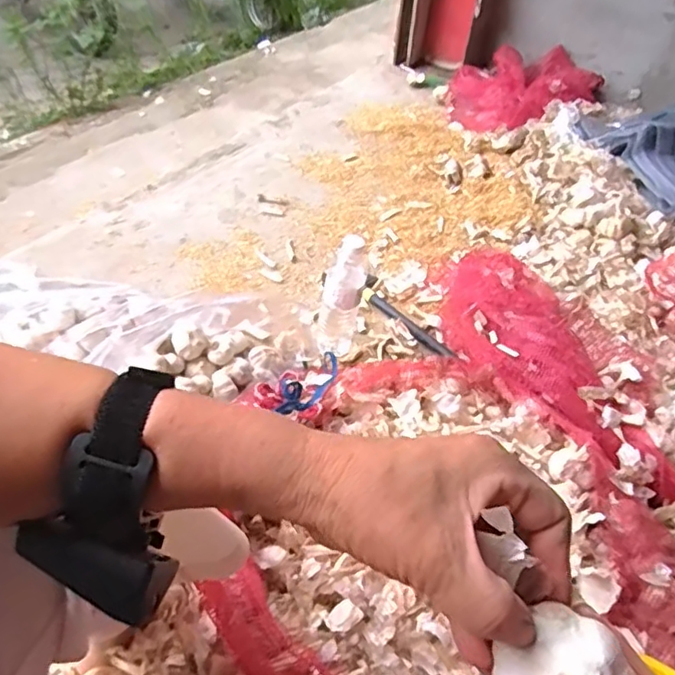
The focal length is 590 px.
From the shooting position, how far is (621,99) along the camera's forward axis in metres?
1.640

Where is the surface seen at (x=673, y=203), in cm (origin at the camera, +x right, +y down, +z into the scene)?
(69.2, -27.6, 121.9)

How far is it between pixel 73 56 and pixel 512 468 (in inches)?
93.32

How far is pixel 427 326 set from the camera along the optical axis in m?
1.060

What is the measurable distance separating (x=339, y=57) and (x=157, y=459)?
6.272ft

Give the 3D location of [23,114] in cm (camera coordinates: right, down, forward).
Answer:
(-115.6, -82.1, 218.0)

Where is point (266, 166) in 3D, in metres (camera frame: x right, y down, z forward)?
(-0.163, -0.393, 1.361)

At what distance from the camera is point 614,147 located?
1307mm

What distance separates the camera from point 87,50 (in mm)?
2147

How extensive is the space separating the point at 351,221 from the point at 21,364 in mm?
1041

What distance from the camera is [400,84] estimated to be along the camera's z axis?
170.0 centimetres

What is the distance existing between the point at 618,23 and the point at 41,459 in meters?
1.798

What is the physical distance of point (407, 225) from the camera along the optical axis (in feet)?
4.113

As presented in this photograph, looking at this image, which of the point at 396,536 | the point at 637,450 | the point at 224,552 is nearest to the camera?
the point at 396,536

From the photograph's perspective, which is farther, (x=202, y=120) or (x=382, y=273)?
(x=202, y=120)

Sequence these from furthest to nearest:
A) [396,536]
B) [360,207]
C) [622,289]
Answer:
[360,207]
[622,289]
[396,536]

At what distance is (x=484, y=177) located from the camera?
1.359m

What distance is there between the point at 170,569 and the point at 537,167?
1.297 meters

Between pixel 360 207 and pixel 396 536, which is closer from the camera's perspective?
pixel 396 536

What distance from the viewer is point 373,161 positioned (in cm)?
142.0

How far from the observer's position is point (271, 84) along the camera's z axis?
182.0 cm

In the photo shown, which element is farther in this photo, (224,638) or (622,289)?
(622,289)

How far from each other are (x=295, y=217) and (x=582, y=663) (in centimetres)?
110.7
